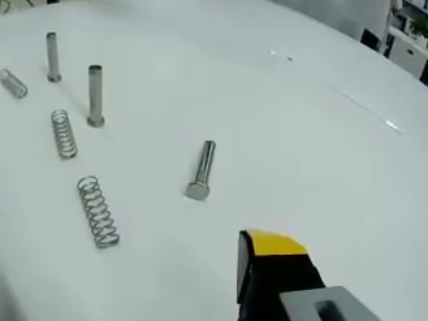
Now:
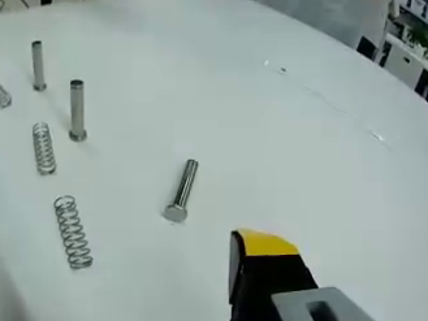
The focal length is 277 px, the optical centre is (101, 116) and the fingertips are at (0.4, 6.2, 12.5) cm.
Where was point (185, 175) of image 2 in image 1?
[204, 155]
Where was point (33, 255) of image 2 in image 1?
[56, 237]
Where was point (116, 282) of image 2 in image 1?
[142, 260]
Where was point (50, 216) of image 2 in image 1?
[73, 197]
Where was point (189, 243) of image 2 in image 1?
[210, 223]
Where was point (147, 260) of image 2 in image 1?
[172, 238]
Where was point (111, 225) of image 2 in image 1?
[134, 204]
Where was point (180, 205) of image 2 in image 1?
[202, 183]
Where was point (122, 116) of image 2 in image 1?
[138, 103]
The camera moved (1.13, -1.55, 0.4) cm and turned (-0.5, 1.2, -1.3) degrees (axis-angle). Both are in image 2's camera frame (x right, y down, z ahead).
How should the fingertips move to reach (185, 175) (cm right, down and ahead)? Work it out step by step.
In image 1: (204, 155)
Lens distortion: small
Corrected for the turn = (204, 155) rotated by (0.5, -1.2, 1.3) degrees = (196, 154)
Shift in y = 154 − 175 = -21 px
Pixels from centre = 154 − 116 = 38 px
Depth = (focal length × move down − pixels from centre × move ahead) ÷ shift = (277 × (-1.55) − 38 × 0.4) ÷ (-21) = (-429.35 − 15.2) ÷ (-21) = -444.55 ÷ (-21) = 21.2 cm
Right of the camera ≈ 6.7 cm
Down from the camera ≈ 4.7 cm
Offset = (right, down, depth) − fingertips = (6.7, 4.7, 21.2) − (0.4, 6.2, 12.5) = (6.3, -1.5, 8.7) cm
Would closing now pinch that exact spot? no
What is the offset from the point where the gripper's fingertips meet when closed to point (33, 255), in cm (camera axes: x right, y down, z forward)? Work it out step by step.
In image 1: (56, 237)
Lens distortion: too large to triangulate
Estimated depth ≈ 16.2 cm
Right of the camera ≈ -4.5 cm
Down from the camera ≈ 9.1 cm
Offset = (right, down, depth) − fingertips = (-4.5, 9.1, 16.2) − (0.4, 6.2, 12.5) = (-4.9, 2.9, 3.7) cm
Would closing now pinch that exact spot? no
